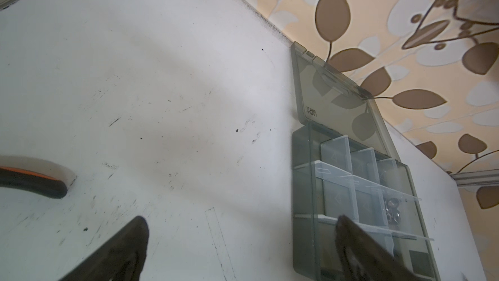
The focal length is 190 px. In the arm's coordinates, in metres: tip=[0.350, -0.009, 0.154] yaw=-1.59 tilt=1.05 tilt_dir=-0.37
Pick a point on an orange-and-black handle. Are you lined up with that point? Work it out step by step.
Orange-and-black handle: pixel (45, 186)
Spot straight below the gripper: (174, 226)
Gap right in the picture ≈ -0.112 m
Gap up in the picture ≈ 0.028 m
Picture right, in the arm's axes = (cos(yaw), sin(yaw)) = (cos(-1.59), sin(-1.59)) = (-0.019, -1.000)
Picture up, in the arm's axes = (-sin(yaw), cos(yaw)) = (1.000, -0.019)
Move = gap right · picture right + gap up · picture up = -0.112 · (-0.019, -1.000) + 0.028 · (1.000, -0.019) = (0.030, 0.111) m
Target = tip + move = (0.350, -0.009) + (0.030, 0.111) = (0.380, 0.102) m
Distance to move = √(0.030² + 0.111²) = 0.115 m
Lined up (within 0.02 m)? 0.115 ≥ 0.02, so no
